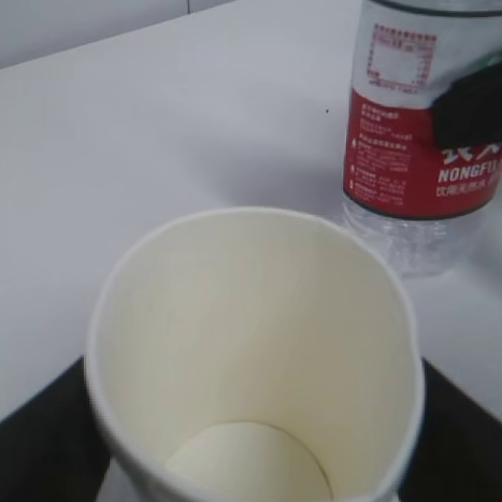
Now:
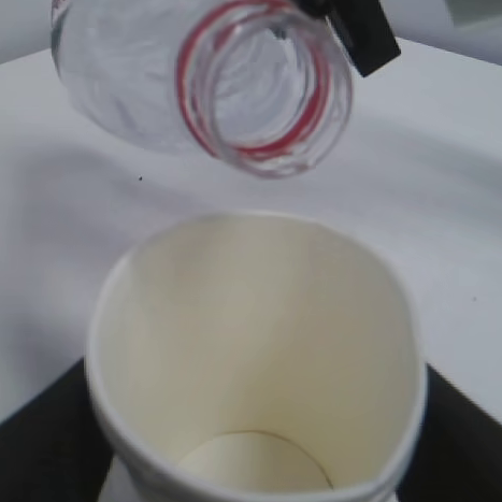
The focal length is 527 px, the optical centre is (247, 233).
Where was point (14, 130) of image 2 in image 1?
[210, 64]
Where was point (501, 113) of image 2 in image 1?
out of view
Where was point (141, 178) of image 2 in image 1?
[327, 111]
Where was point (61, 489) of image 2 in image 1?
on the gripper
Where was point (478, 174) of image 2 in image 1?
out of view
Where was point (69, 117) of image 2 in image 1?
[256, 56]
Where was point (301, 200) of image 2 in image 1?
hidden
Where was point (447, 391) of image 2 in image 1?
on the gripper
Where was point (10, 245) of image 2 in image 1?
[214, 152]
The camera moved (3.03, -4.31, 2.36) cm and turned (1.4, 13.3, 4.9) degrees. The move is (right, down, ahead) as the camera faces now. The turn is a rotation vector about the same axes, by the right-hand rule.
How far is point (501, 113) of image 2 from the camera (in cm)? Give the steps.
Same point in image 1: out of view, so can't triangulate
Depth: about 49.6 cm
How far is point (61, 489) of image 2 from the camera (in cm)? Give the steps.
Same point in image 1: it moves with the camera, so can't triangulate
Depth: about 8.6 cm
